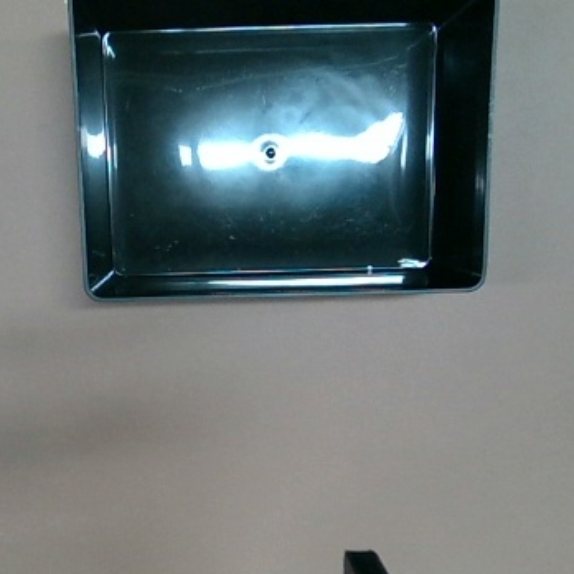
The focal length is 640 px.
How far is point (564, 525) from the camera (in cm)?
64.7
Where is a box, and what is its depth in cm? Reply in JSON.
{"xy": [462, 132], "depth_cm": 53.8}
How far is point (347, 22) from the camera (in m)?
0.560
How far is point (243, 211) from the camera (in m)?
0.596
